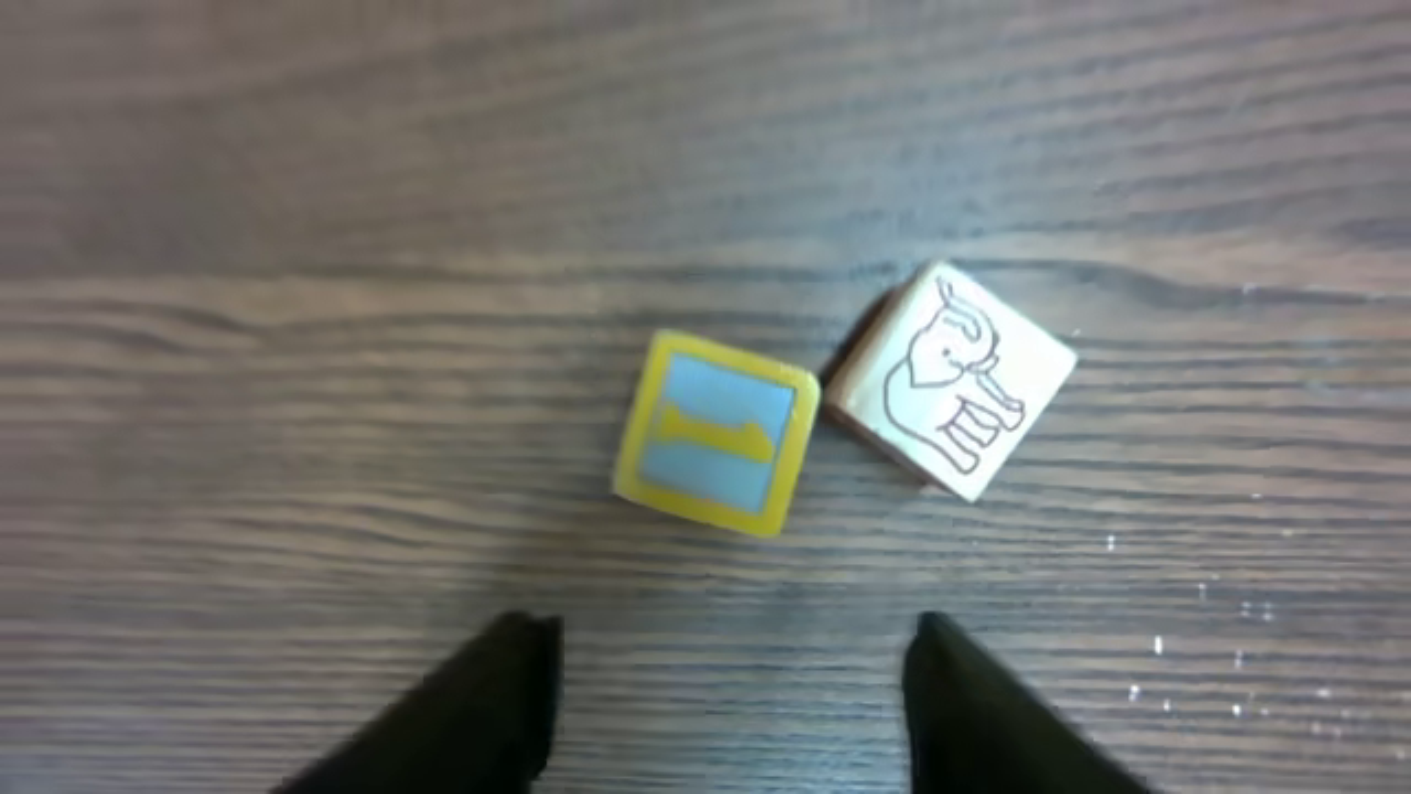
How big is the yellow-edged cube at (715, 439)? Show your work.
Real size ≈ 3.0 cm
Opposite edges: (692, 520), (741, 350)
Apparent size = √((741 - 692)² + (520 - 350)²) = 177 px
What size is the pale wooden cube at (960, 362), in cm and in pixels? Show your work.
Real size ≈ 3.1 cm
Opposite edges: (893, 456), (1002, 305)
Apparent size = √((1002 - 893)² + (456 - 305)²) = 186 px
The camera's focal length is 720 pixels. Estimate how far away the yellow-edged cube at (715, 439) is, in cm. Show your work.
Depth = focal length × real size / apparent size = 720 × 3.0 / 177 = 12.2 cm
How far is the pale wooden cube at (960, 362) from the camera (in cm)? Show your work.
Depth = focal length × real size / apparent size = 720 × 3.1 / 186 = 12.0 cm
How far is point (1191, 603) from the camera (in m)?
0.145
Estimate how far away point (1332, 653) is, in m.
0.143
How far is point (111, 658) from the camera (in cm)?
16.0
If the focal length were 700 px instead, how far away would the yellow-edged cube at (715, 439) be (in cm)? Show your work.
Depth = focal length × real size / apparent size = 700 × 3.0 / 177 = 11.9 cm
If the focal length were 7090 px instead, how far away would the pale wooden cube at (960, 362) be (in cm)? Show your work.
Depth = focal length × real size / apparent size = 7090 × 3.1 / 186 = 118.2 cm
